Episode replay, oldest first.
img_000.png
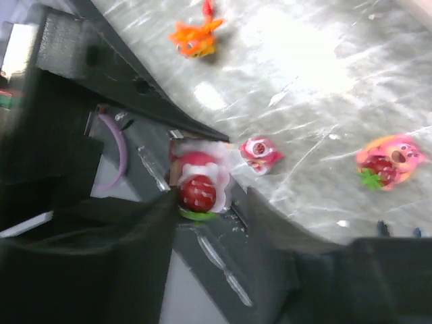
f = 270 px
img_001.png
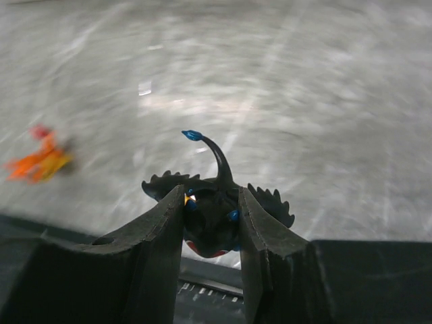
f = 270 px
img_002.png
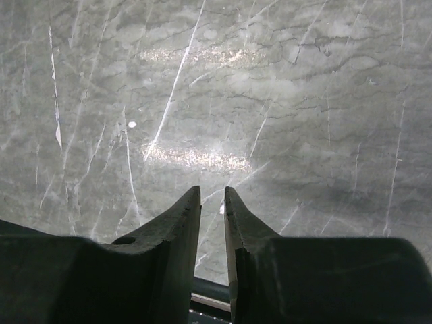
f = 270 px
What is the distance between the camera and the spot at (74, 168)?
It's about 261 millimetres away.

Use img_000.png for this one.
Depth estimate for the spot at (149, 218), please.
It's 97 millimetres away.

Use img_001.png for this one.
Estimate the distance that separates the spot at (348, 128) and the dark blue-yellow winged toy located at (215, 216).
Close to 204 millimetres.

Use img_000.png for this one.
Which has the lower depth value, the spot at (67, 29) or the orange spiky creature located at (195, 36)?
The spot at (67, 29) is nearer.

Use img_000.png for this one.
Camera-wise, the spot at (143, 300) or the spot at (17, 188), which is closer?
The spot at (143, 300) is the nearer one.

